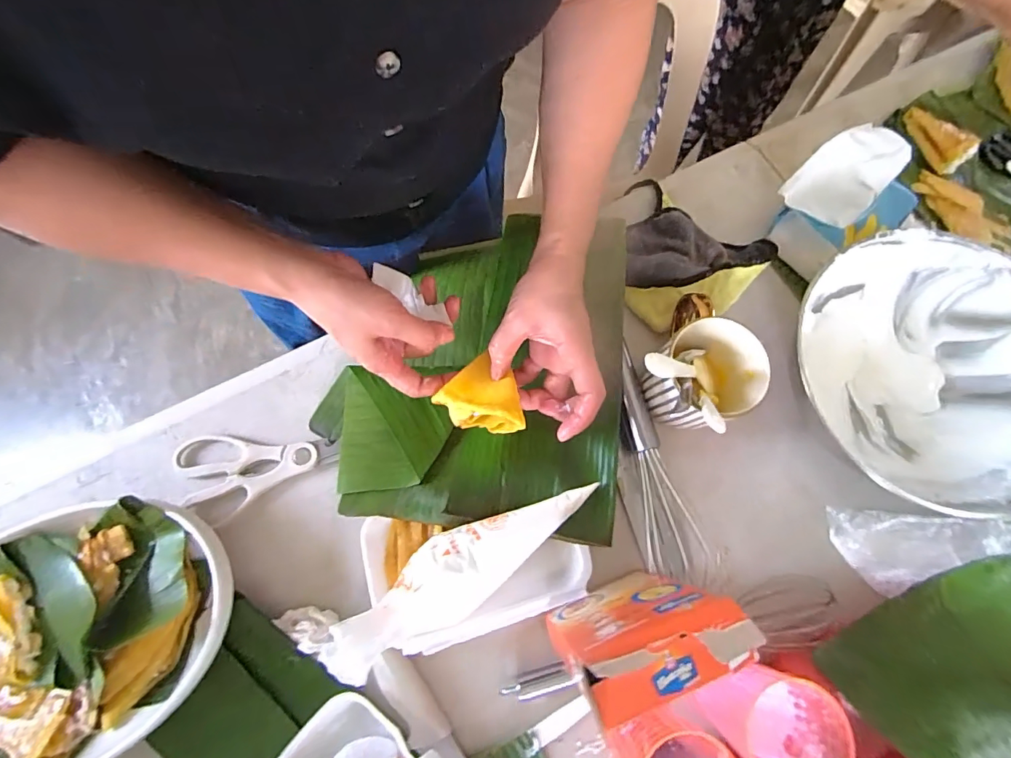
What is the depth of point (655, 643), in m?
0.28
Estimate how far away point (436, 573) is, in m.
0.34
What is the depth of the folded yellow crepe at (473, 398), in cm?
38.2
